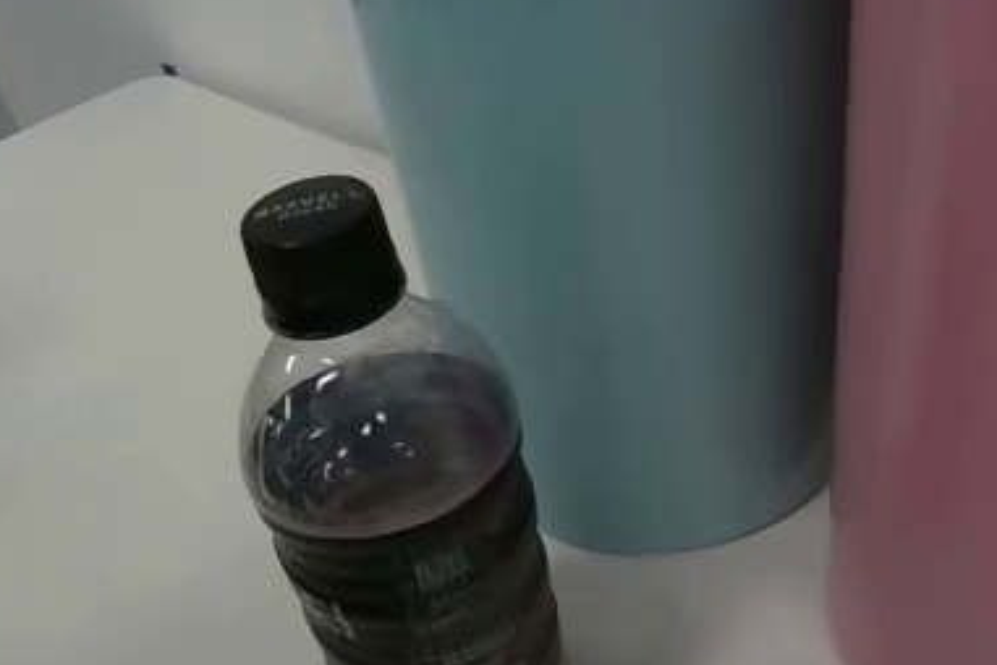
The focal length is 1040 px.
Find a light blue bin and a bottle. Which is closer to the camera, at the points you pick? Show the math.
Light blue bin: at (616, 126), depth ≈ 25.8 cm
Bottle: at (406, 506), depth ≈ 22.6 cm
Comparison: 22.6 < 25.8
Closer: bottle
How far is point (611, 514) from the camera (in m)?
0.355
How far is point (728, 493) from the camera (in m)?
0.345
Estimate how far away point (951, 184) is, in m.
0.189
